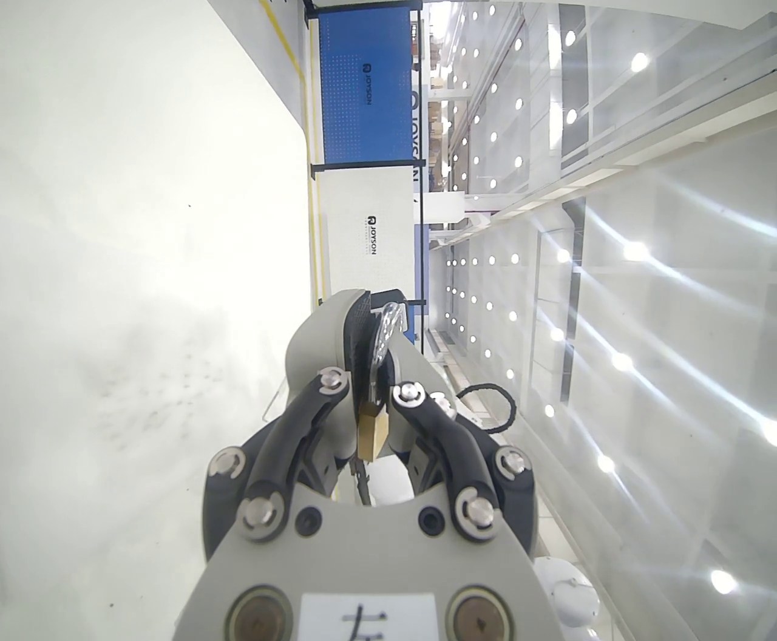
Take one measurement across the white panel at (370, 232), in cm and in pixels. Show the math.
True span ≈ 89.3 cm
Opposite edges: (321, 234), (413, 231)
Span in the image = √((413 − 321)² + (234 − 231)²) = 92 px
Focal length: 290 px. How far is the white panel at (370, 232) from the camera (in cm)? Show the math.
Distance = focal length × true span ÷ span in the image = 290 × 89.3 ÷ 92 = 281.5 cm
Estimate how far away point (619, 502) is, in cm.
372.0
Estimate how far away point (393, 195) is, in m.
2.706
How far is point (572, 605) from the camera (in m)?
0.415
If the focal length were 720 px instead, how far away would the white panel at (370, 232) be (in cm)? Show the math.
Distance = focal length × true span ÷ span in the image = 720 × 89.3 ÷ 92 = 698.9 cm
